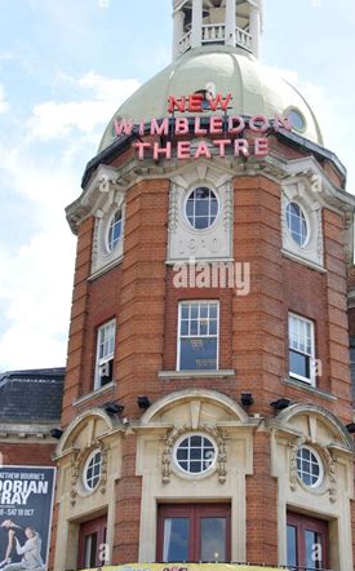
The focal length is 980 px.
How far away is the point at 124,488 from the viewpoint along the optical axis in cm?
2443

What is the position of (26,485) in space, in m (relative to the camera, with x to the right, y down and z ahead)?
(-4.44, 5.86, 28.88)

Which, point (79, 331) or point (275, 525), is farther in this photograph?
point (79, 331)

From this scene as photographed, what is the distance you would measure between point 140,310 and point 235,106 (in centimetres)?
773

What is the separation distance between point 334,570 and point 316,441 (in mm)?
3308

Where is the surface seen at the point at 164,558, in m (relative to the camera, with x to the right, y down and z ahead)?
(-0.31, 6.61, 23.64)

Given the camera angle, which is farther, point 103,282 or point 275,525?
point 103,282

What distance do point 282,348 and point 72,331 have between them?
693cm

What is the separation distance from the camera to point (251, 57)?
34448mm

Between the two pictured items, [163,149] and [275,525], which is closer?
[275,525]

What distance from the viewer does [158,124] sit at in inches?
1168

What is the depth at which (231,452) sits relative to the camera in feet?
80.4

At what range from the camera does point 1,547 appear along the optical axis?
28.0m

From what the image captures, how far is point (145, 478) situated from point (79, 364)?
5397 mm

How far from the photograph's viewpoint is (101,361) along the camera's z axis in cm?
2846

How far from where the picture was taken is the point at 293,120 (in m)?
31.4

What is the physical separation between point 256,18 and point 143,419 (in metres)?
17.6

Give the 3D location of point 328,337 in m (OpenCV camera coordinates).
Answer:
(4.36, 1.51, 28.16)

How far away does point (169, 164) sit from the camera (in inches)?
1137

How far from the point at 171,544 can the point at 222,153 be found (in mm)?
11268

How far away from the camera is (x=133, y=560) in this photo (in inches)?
915
